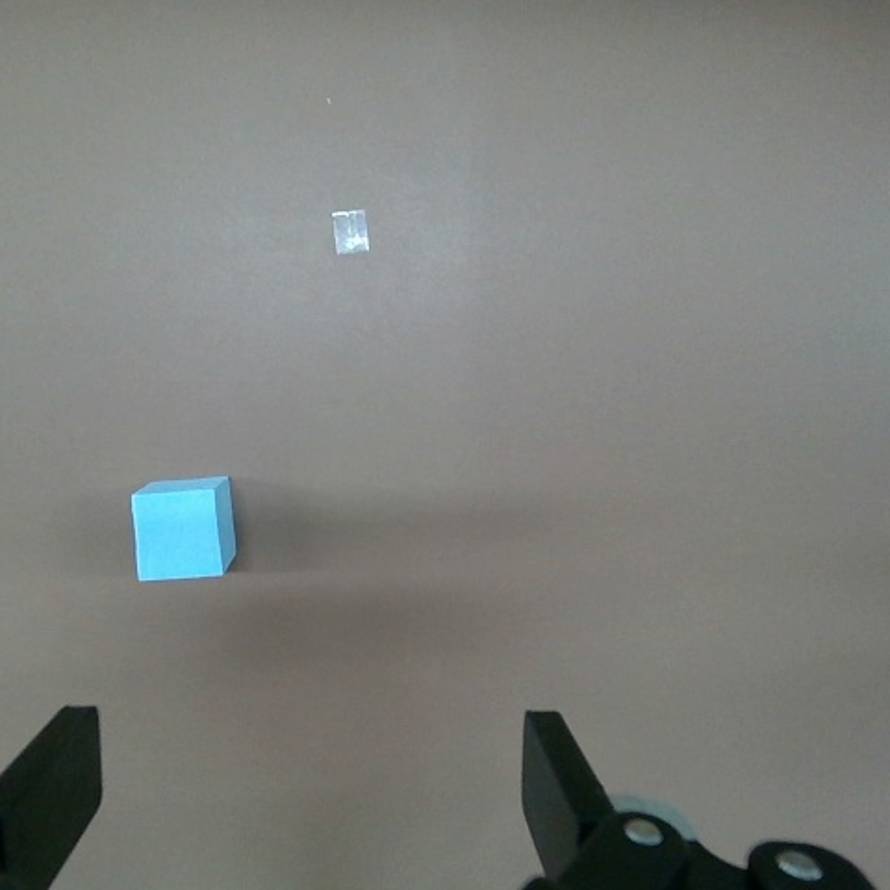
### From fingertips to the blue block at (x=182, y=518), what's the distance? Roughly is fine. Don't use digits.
Thirty-four centimetres.

